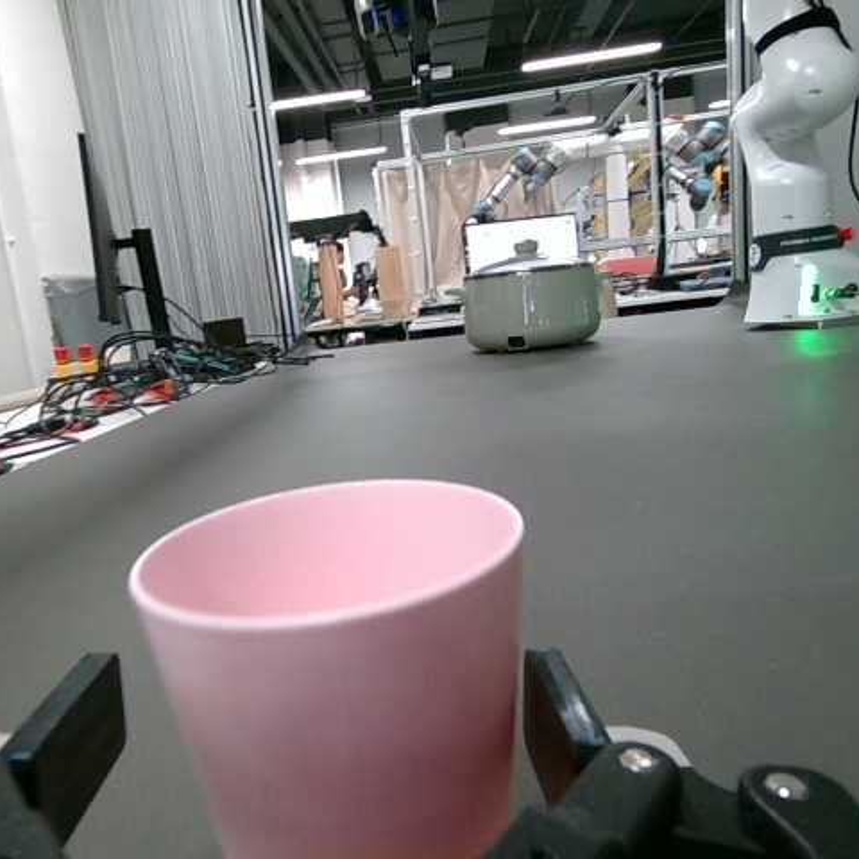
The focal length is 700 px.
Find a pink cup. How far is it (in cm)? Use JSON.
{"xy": [331, 625], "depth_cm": 10.3}
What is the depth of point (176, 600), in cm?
14.2
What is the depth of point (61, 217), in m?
2.763
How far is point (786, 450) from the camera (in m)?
0.442
